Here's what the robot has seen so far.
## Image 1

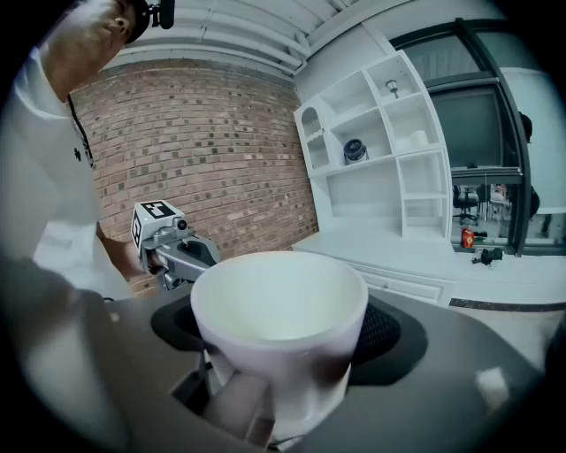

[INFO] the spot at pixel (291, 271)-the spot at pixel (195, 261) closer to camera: The spot at pixel (291, 271)
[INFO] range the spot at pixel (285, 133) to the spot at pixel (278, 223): 87.3 cm
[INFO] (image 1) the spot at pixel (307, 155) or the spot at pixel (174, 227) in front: The spot at pixel (174, 227)
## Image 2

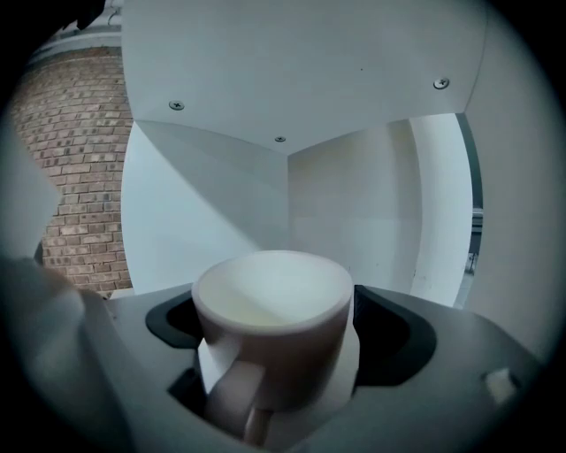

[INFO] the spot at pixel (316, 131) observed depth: 15.5 cm
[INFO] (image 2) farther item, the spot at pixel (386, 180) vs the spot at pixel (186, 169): The spot at pixel (386, 180)
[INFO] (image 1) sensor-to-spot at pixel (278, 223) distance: 112.6 cm
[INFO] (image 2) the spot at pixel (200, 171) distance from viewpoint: 13.2 cm
